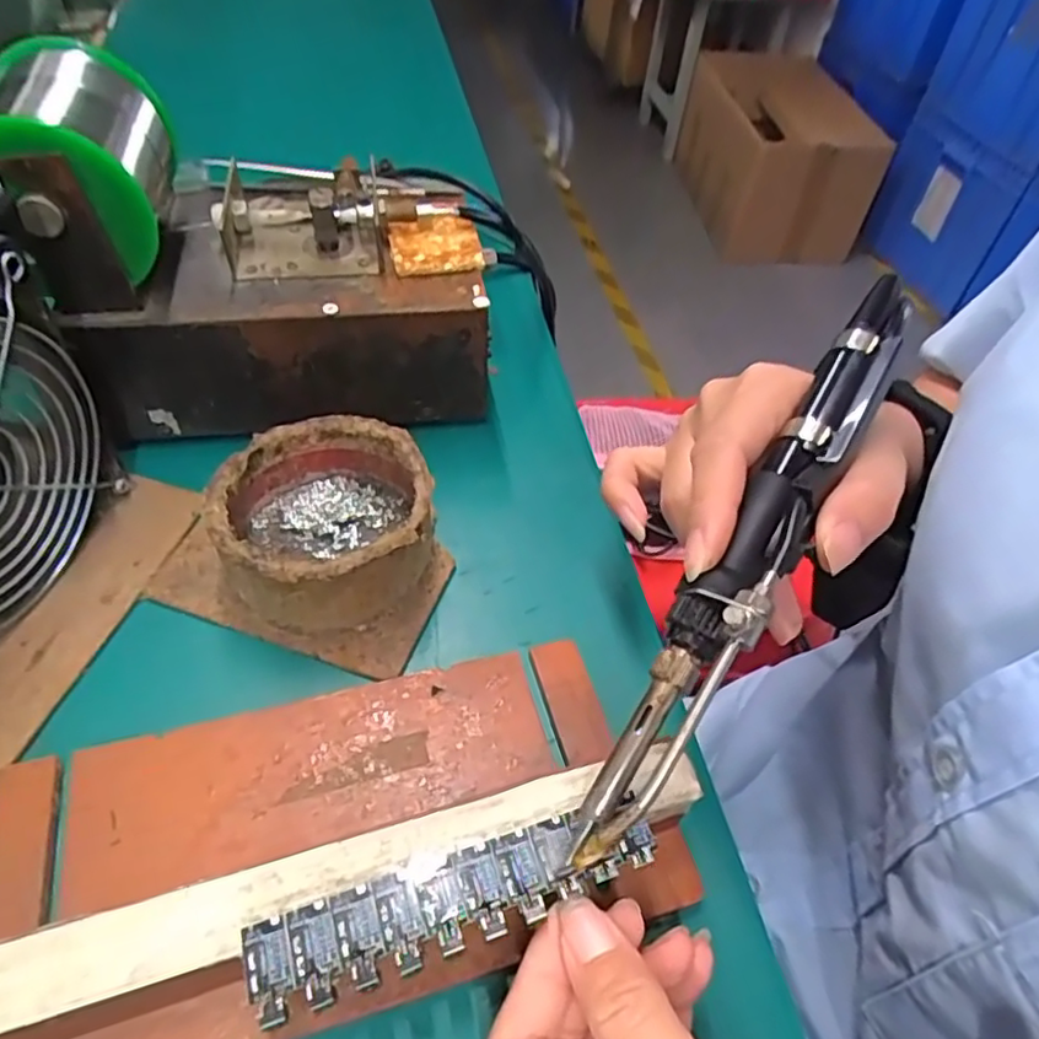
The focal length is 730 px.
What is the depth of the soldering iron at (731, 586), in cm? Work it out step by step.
Edge pixels: (900, 279), (577, 871)
Real size across the line of sight ≈ 19.5 cm
Size in the image = sqrt((900 - 577)^2 + (871 - 279)^2) = 674 px
Depth = focal length * real size / size in the image = 730 * 19.5 / 674 = 21.1 cm
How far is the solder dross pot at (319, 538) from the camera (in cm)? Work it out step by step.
Edge pixels: (203, 518), (435, 518)
Real size across the line of sight ≈ 9.3 cm
Size in the image = 435 - 203 = 232 px
Depth = focal length * real size / size in the image = 730 * 9.3 / 232 = 29.3 cm
